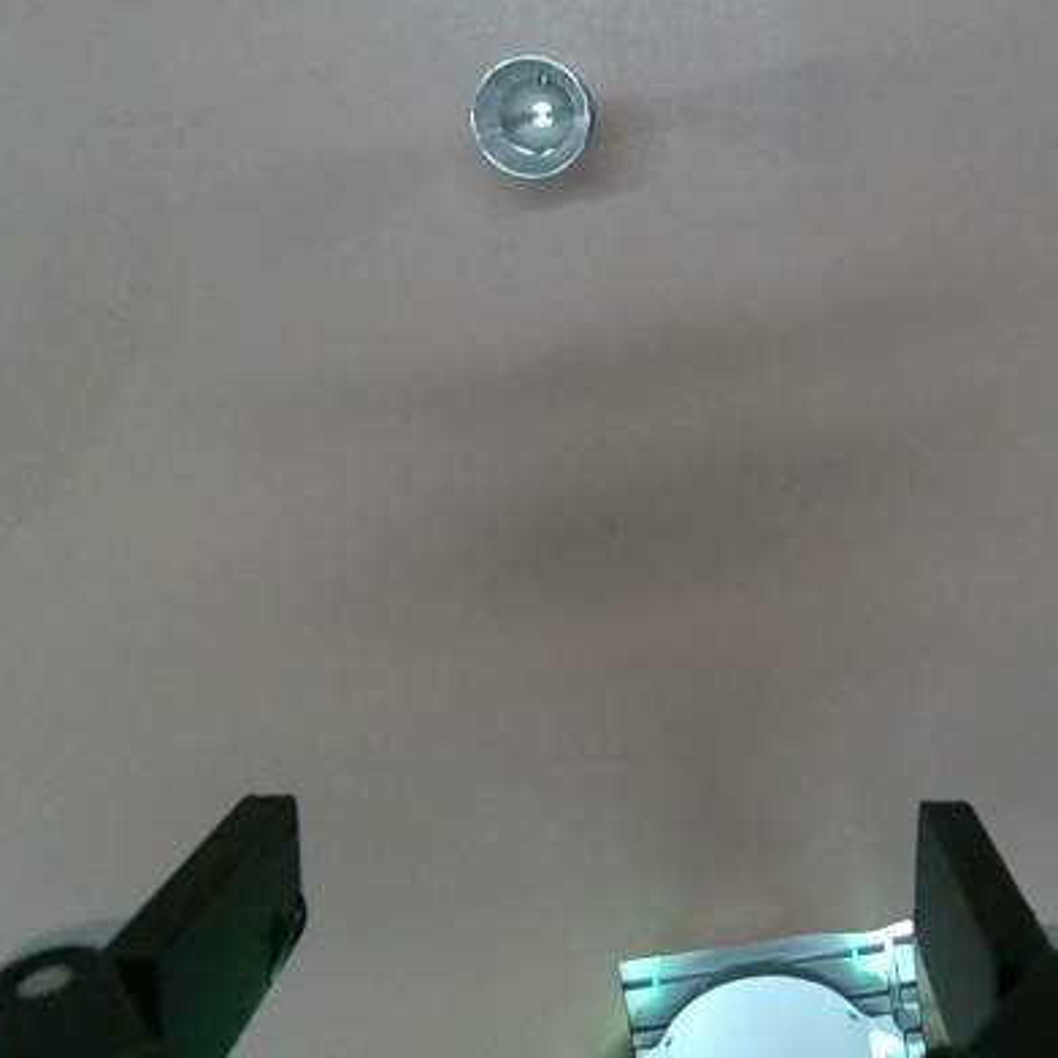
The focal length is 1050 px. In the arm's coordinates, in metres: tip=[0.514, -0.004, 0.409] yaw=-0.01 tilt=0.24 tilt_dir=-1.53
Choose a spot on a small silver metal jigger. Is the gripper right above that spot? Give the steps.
Small silver metal jigger: pixel (531, 120)
Where the gripper would land: (649, 286)
Error right in the picture ≈ -0.054 m
Error up in the picture ≈ 0.089 m
Picture right, in the arm's axes = (cos(yaw), sin(yaw)) = (cos(-0.01), sin(-0.01)) = (1.000, -0.010)
Picture up, in the arm's axes = (-sin(yaw), cos(yaw)) = (0.010, 1.000)
Move = error right × picture right + error up × picture up = -0.054 × (1.000, -0.010) + 0.089 × (0.010, 1.000) = (-0.053, 0.090) m
New position = tip + move = (0.514, -0.004) + (-0.053, 0.090) = (0.461, 0.086) m
Length of the move = √((-0.053)² + 0.090²) = 0.104 m
Lined up (within 0.02 m)? 0.104 ≥ 0.02, so no
